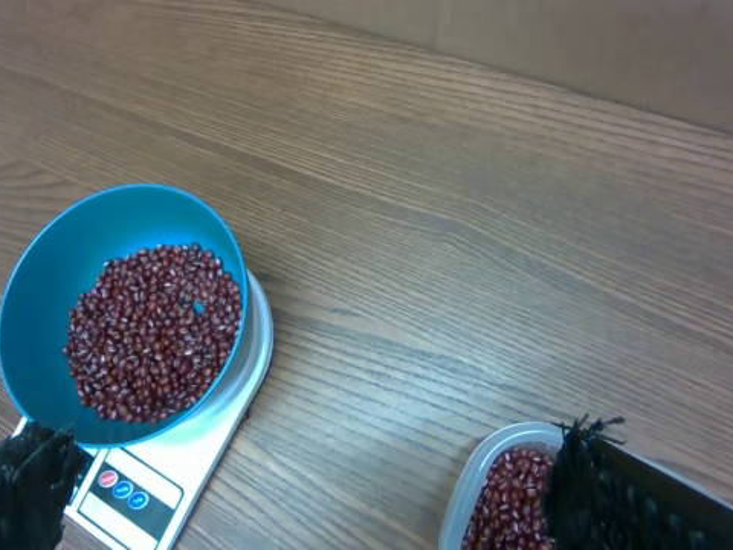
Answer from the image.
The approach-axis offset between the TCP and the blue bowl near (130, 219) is 27cm.
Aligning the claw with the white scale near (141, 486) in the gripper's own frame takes 13cm to the left and 21cm down.
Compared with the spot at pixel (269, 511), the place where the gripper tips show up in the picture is higher.
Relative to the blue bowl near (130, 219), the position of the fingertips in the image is lower.
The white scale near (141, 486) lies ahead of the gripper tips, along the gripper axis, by 18cm.
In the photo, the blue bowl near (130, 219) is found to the left of the gripper.
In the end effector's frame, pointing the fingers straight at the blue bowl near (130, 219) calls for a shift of 14cm to the left and 4cm down.
